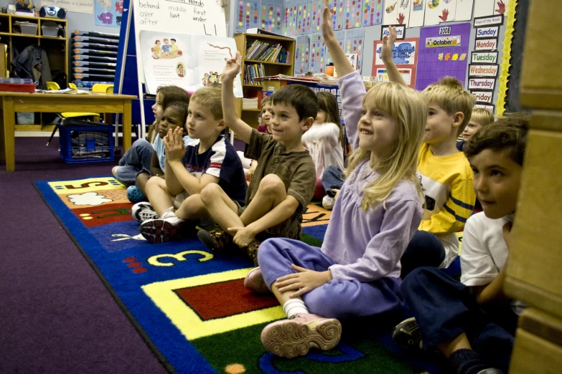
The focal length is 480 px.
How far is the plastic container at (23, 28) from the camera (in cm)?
616.8
